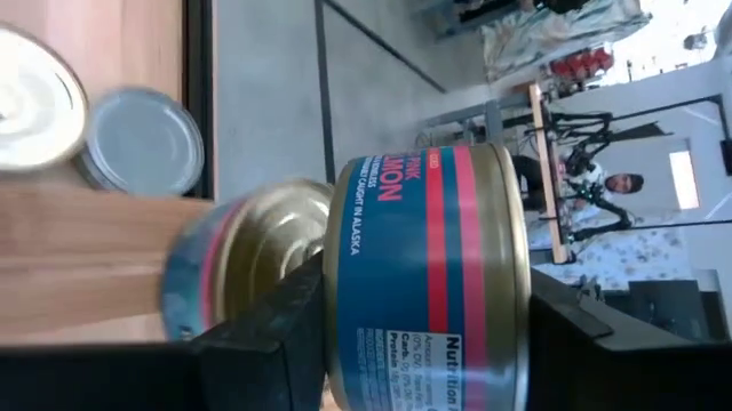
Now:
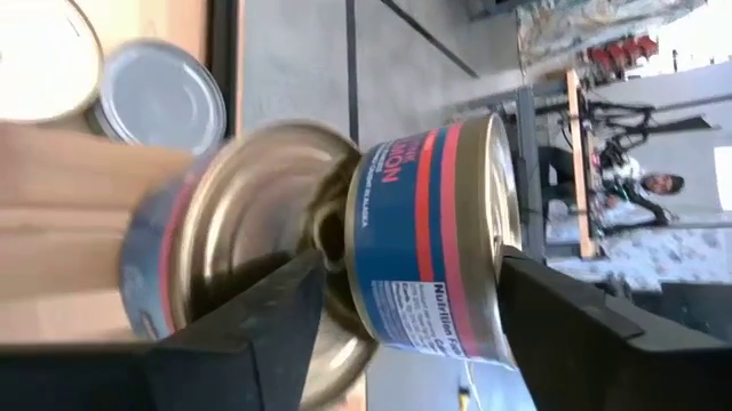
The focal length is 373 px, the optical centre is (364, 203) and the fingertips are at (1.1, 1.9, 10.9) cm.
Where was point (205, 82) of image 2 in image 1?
[184, 122]
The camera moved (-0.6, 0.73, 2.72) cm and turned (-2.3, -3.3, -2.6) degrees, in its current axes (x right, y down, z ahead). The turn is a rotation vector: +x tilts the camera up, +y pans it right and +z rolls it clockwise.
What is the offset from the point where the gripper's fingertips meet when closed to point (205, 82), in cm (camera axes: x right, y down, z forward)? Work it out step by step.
Match in image 1: (184, 122)
Lens distortion: small
Without the rotation = (184, 122) rotated by (2.3, 3.3, 2.6) degrees = (212, 101)
Shift in y = 101 - 82 = 19 px
Pixels from centre = 101 - 203 = -102 px
Depth = (focal length * move down - pixels from centre * move ahead) / shift = (373 * 0.73 - (-102) * 2.72) / 19 = (272.29 - (-277.44)) / 19 = 549.73 / 19 = 28.9 cm
Right of the camera = (x - centre x) * depth / focal length = (205 - 364) * 28.9 / 373 = -12.3 cm
Down from the camera = (y - centre y) * depth / focal length = (82 - 203) * 28.9 / 373 = -9.4 cm
Offset = (right, down, depth) - fingertips = (-12.3, -9.4, 28.9) - (1.1, 1.9, 10.9) = (-13.4, -11.3, 18.0) cm
Between the fingers? no
